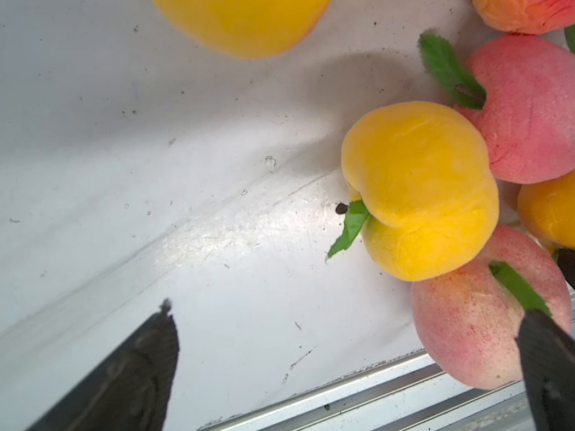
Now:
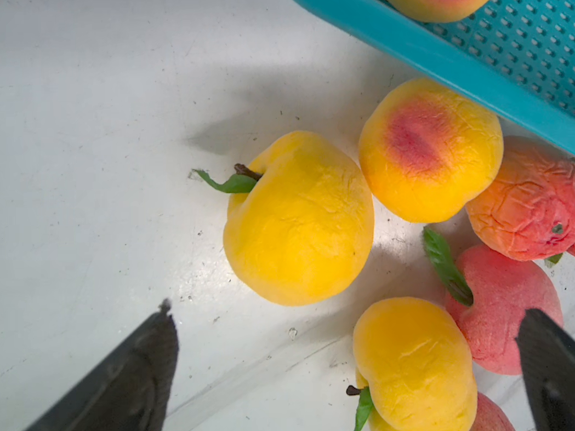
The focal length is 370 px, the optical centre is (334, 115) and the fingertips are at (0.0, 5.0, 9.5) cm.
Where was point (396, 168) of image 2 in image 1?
out of view
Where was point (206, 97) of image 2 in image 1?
out of view
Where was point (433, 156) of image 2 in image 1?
out of view
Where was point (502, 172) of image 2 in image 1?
out of view
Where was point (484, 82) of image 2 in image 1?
out of view
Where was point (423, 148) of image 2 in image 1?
out of view
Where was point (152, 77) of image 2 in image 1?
out of view
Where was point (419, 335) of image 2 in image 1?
[417, 120]
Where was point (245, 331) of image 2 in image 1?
[210, 158]
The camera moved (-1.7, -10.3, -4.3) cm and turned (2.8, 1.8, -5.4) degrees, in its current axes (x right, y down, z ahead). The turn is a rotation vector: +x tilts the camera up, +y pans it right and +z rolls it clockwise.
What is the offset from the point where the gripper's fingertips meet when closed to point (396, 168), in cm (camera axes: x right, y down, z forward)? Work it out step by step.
Same point in image 1: out of view, so can't triangulate
Depth by eye ~ 18.1 cm
Right of the camera ~ 3.0 cm
Down from the camera ~ 2.4 cm
From the fingertips = (right, down, depth) - fingertips = (3.0, 2.4, 18.1) - (0.0, 5.0, 9.5) = (3.0, -2.6, 8.6) cm
Would the fingertips close on that exact spot? no
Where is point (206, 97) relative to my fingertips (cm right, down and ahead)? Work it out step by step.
Same point in image 1: out of view, so can't triangulate
Depth by eye ~ 20.8 cm
Right of the camera = (x - centre x) * depth / focal length = (206 - 334) * 20.8 / 370 = -7.2 cm
Down from the camera = (y - centre y) * depth / focal length = (97 - 115) * 20.8 / 370 = -1.0 cm
From the fingertips = (right, down, depth) - fingertips = (-7.2, -1.0, 20.8) - (0.0, 5.0, 9.5) = (-7.2, -6.0, 11.3) cm
Would the fingertips close on that exact spot? no
